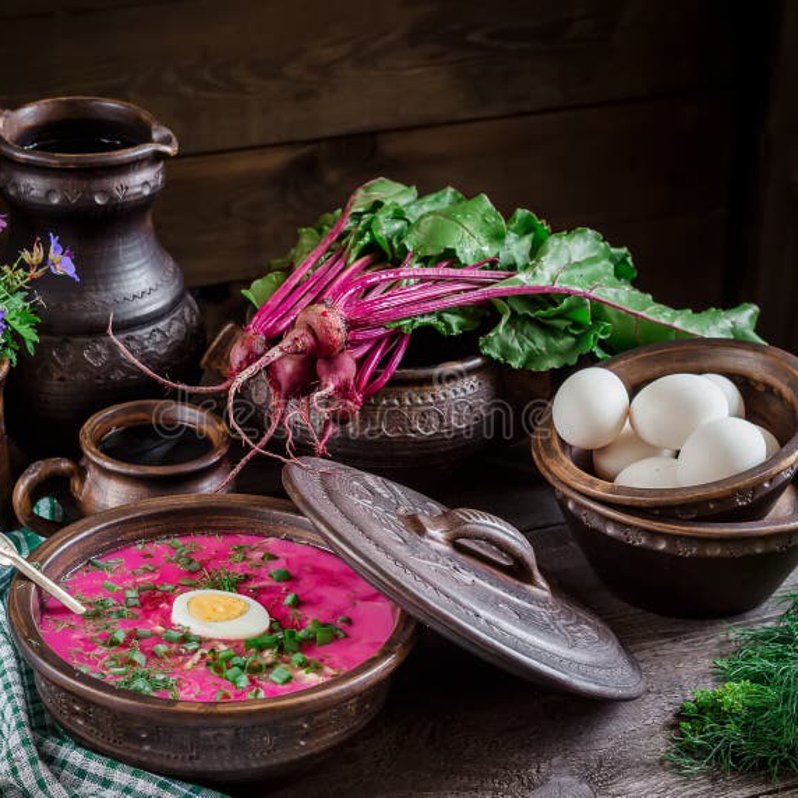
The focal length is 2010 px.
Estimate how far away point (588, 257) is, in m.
1.424
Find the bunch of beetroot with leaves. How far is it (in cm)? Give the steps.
Location: (437, 289)
Opposite edges: (124, 350), (749, 306)
Span in pixels = √((749 - 124)² + (350 - 306)²) = 627 px
True span ≈ 42.9 cm
Depth = focal length × true span / span in pixels = 2010 × 42.9 / 627 = 137.5 cm
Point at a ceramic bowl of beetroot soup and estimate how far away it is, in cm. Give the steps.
Location: (219, 643)
Opposite edges: (7, 610), (398, 663)
Span in pixels = √((398 - 7)² + (663 - 610)²) = 395 px
True span ≈ 22.4 cm
Depth = focal length × true span / span in pixels = 2010 × 22.4 / 395 = 114.0 cm
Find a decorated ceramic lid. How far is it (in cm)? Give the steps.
Location: (462, 578)
Opposite edges: (286, 466), (641, 692)
Span in pixels = √((641 - 286)² + (692 - 466)²) = 421 px
True span ≈ 23.8 cm
Depth = focal length × true span / span in pixels = 2010 × 23.8 / 421 = 113.6 cm
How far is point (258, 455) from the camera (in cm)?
140.6
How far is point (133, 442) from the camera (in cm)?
136.5
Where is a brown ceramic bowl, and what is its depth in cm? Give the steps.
Location: (194, 721)
Opposite edges: (16, 576), (353, 733)
Span in pixels = √((353 - 16)² + (733 - 576)²) = 372 px
True span ≈ 19.9 cm
Depth = focal length × true span / span in pixels = 2010 × 19.9 / 372 = 107.5 cm
